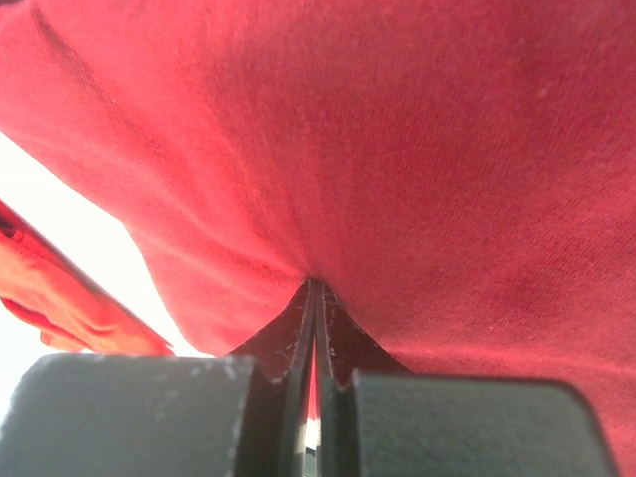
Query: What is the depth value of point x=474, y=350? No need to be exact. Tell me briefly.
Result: 145mm or so.
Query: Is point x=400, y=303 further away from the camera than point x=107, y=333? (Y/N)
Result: N
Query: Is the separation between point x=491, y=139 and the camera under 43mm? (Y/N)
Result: N
